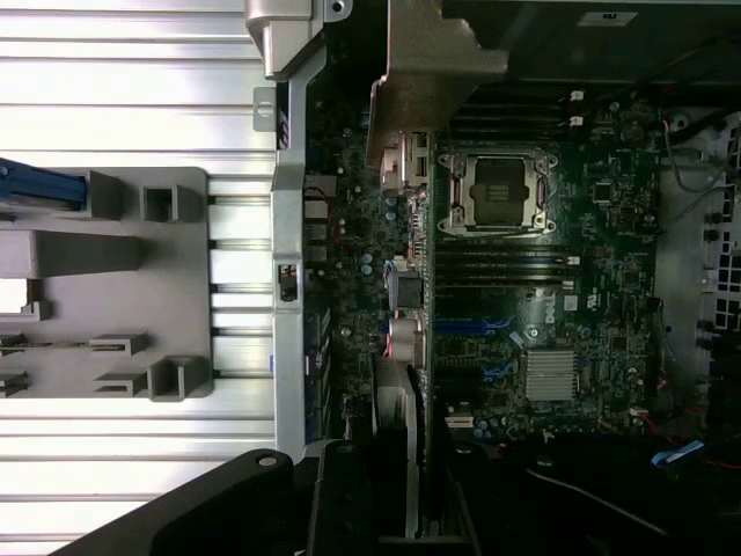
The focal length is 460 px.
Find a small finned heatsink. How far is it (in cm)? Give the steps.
Location: (550, 375)
Edge pixels: (550, 350), (550, 401)
Apparent span = 401 - 350 = 51 px
Physical span ≈ 4.6 cm
Distance from the camera = focal length × physical span / apparent span = 460 × 4.6 / 51 = 41.5 cm
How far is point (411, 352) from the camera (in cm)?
14.4
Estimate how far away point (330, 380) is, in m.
0.40
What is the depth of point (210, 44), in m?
0.40
